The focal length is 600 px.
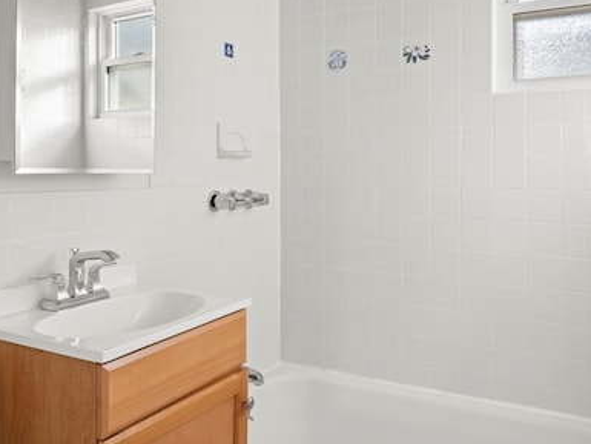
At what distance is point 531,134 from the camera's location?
7.03 ft

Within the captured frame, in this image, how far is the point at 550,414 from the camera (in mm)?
2138

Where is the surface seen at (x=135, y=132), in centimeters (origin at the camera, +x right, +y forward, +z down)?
(-49, 190, -27)

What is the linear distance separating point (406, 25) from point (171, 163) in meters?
1.08

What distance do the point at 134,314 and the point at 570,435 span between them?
154 centimetres

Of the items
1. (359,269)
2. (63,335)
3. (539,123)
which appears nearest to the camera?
(63,335)

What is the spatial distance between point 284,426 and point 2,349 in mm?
1313

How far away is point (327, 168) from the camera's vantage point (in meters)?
2.58

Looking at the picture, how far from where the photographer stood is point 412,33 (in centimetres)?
237

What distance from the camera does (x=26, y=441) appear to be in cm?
139

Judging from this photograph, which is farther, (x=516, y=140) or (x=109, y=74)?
(x=516, y=140)

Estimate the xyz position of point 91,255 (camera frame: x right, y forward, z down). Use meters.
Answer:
(-0.56, 1.69, 0.09)

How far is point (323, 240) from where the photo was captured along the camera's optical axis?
2.62 meters

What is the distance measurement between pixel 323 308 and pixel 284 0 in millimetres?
1365

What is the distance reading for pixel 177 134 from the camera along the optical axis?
2.16 m

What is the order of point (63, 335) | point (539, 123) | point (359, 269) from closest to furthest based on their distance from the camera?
1. point (63, 335)
2. point (539, 123)
3. point (359, 269)

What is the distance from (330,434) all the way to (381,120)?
1.31 m

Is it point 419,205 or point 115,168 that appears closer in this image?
point 115,168

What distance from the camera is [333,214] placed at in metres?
2.58

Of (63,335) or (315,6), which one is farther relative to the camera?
(315,6)

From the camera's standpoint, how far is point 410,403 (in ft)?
7.66

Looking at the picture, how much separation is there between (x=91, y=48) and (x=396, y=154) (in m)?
1.21

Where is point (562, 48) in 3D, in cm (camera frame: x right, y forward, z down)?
(99, 217, -64)
